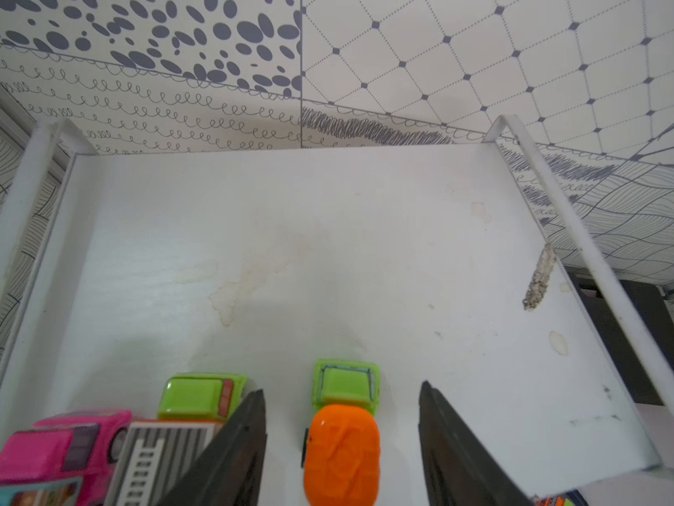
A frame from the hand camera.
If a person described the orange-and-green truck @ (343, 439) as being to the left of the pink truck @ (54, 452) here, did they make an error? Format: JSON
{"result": "yes"}
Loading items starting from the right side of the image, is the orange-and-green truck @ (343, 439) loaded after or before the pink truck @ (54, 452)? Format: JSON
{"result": "before"}
